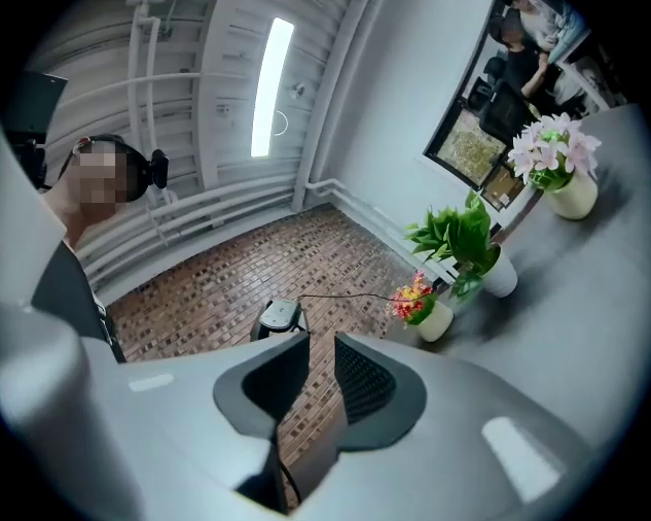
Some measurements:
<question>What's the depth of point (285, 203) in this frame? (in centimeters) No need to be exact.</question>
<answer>Roughly 234 cm.</answer>
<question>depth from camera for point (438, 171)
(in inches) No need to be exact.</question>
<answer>59 in or so.</answer>
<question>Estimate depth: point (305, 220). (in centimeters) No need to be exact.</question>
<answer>Estimated at 224 cm.</answer>
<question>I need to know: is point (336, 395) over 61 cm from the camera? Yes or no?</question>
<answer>Yes</answer>
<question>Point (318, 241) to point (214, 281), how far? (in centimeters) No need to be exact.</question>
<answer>I'd say 130 cm.</answer>
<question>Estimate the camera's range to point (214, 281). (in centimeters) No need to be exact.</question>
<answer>Depth: 129 cm.</answer>
